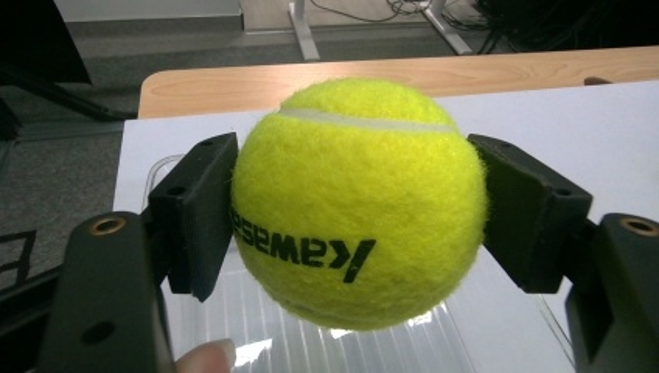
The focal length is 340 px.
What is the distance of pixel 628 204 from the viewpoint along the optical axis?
0.278 m

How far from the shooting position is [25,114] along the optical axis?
1.114 meters

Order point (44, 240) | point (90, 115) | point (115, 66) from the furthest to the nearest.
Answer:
point (115, 66) > point (90, 115) > point (44, 240)

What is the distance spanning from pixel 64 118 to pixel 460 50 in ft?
5.561

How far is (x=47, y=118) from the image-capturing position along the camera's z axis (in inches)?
43.94

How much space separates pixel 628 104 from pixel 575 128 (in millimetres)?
99

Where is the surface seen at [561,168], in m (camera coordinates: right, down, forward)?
(0.206, -0.015, 0.294)

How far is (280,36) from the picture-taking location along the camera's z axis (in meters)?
1.618

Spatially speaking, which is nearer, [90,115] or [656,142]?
[656,142]

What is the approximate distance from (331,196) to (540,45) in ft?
6.141

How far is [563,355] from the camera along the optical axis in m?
0.195

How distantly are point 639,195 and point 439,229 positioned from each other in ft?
1.054

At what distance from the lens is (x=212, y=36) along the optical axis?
154.1 cm

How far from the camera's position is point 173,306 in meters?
0.178

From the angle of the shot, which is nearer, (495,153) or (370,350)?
(495,153)

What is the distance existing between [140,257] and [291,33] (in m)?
1.760

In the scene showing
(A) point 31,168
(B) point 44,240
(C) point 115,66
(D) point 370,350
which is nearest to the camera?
(D) point 370,350

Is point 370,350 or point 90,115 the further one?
point 90,115

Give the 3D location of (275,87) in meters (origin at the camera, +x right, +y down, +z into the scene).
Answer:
(-0.055, -0.105, 0.358)

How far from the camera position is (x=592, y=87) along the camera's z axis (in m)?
0.391

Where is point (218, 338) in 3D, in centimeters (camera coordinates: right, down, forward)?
(-5.6, 7.8, 17.3)

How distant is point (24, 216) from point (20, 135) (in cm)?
32.6

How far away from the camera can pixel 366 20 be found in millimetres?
1788
